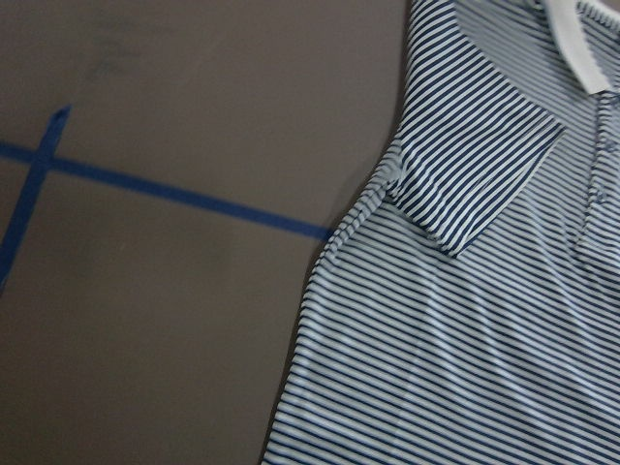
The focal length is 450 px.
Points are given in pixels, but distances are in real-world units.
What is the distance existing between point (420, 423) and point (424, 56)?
278mm

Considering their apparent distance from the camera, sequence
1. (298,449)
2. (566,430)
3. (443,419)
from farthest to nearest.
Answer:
(566,430) > (443,419) > (298,449)

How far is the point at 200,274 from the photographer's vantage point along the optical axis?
29.3 centimetres

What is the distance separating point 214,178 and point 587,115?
1.114ft

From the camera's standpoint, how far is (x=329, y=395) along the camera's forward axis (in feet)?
0.972

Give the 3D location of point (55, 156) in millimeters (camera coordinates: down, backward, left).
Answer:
(-50, -284, 161)

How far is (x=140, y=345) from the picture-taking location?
275 mm

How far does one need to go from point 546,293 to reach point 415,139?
0.160m

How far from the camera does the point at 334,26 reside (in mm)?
358

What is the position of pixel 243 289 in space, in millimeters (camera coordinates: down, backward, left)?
(36, -298, 44)

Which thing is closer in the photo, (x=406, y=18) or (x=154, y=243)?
(x=154, y=243)

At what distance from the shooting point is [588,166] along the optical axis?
394 millimetres

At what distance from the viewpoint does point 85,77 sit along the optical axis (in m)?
0.299

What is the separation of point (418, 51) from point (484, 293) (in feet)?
0.647

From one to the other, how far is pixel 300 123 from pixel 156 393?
8.16 inches

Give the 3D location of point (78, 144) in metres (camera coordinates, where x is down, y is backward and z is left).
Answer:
(-0.058, -0.289, 0.149)

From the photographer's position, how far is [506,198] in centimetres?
35.9

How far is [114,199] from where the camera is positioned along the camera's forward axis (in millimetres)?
288

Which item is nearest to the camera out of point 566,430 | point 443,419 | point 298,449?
point 298,449

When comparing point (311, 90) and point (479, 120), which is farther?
point (479, 120)

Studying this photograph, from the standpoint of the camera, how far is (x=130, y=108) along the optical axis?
302mm

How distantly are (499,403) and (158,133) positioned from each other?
0.307 m
